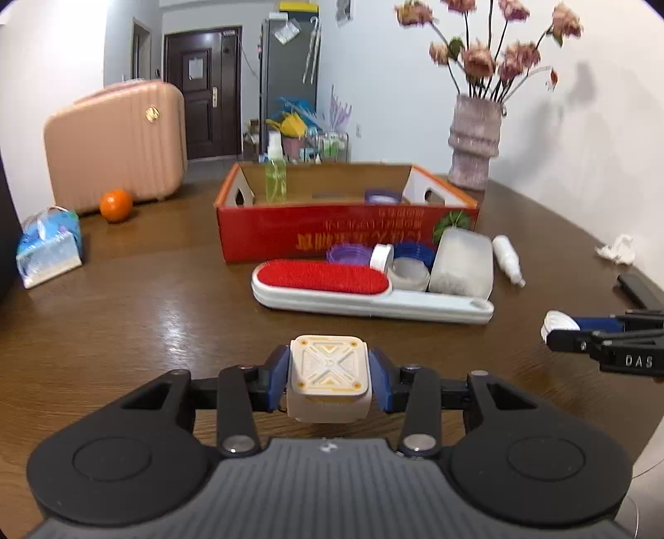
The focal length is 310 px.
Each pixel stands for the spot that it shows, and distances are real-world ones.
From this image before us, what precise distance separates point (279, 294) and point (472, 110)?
653 millimetres

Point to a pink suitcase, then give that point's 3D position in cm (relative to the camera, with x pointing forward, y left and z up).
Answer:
[116,141], at (43.7, 40.0, 25.4)

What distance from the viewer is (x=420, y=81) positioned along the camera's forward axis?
1.16m

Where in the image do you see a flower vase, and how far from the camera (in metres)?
(473,143), 0.642 metres

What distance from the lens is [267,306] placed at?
290 millimetres

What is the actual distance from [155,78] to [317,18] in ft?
8.06

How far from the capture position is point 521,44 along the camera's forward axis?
0.43m

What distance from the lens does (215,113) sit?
393.8cm

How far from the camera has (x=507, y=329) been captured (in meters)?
0.27

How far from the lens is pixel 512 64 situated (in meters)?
0.46

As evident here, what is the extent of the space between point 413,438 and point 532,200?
2.921ft

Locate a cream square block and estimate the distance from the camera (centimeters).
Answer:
(328,373), 13.1 centimeters

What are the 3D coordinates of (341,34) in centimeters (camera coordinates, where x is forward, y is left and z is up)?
(188.5, -8.3, 191.3)

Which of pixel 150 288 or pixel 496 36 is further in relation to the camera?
pixel 496 36

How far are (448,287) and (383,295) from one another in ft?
0.24

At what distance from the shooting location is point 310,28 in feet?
7.61

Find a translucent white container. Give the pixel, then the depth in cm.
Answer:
[463, 263], 29.6 cm

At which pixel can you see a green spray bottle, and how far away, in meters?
(275, 174), 0.445 meters

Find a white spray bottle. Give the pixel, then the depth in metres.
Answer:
(508,259), 0.353 metres

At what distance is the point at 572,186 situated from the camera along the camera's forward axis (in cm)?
58.9

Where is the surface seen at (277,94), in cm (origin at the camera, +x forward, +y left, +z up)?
(264.4, 52.0, 179.8)

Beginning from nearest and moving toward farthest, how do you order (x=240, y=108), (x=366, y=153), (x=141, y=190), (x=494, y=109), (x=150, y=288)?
(x=150, y=288) < (x=141, y=190) < (x=494, y=109) < (x=366, y=153) < (x=240, y=108)
